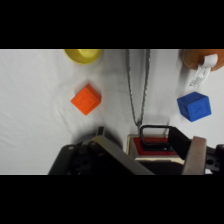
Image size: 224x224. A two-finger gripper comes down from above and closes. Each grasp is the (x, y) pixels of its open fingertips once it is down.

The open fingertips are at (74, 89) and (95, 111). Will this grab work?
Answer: Yes

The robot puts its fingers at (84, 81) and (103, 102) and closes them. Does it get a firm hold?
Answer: Yes

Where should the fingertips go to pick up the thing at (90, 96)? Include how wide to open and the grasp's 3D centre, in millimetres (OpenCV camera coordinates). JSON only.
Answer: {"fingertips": [[78, 86], [96, 109]], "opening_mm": 81, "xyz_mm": [-69, -42, 338]}

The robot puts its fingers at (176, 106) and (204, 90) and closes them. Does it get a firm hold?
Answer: Yes

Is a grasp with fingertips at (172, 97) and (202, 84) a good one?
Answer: No

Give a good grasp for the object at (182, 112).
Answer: [[179, 115], [202, 91]]

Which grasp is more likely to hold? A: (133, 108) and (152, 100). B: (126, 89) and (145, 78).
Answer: A

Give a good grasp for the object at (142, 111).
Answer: [[138, 108], [146, 108]]

